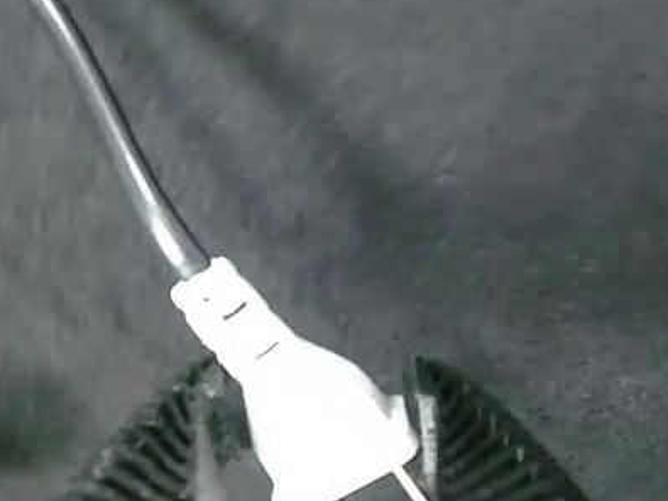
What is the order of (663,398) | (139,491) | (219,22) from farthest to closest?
(663,398)
(219,22)
(139,491)

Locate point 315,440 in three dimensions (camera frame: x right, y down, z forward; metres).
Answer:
(-0.003, 0.028, 0.113)

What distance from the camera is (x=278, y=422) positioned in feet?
0.373

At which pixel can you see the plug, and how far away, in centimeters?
(310, 422), 11.3 centimeters

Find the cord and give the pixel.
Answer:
(114, 134)

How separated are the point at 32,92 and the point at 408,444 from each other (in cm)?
8.1

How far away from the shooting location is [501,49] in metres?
0.115

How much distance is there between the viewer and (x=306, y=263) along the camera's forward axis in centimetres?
13.5

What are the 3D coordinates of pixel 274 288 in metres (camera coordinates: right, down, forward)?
(-0.011, 0.007, 0.138)

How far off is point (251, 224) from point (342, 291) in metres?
0.020

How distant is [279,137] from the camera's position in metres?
0.125

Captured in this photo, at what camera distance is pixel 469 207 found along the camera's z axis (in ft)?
0.416

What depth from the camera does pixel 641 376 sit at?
139 millimetres

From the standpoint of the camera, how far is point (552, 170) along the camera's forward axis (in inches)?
4.82

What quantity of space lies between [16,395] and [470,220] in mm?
96

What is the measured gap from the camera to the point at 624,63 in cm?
11.4

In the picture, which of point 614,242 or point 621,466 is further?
point 621,466

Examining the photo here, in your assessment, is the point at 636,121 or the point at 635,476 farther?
the point at 635,476
